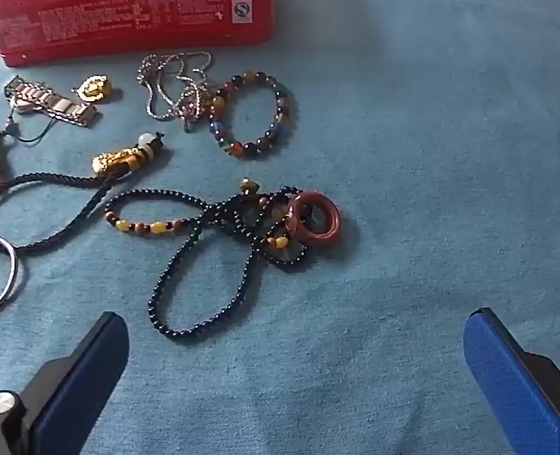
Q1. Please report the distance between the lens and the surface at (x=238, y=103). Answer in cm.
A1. 26 cm, roughly.

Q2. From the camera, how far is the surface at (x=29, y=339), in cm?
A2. 17 cm.

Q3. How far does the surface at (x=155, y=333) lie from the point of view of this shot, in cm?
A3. About 18 cm from the camera.

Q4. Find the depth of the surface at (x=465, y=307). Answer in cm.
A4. That's 19 cm.

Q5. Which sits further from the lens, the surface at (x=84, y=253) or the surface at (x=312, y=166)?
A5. The surface at (x=312, y=166), by depth.

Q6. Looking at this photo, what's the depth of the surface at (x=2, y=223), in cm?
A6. Around 21 cm.

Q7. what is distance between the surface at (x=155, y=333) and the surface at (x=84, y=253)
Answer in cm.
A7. It's about 6 cm.

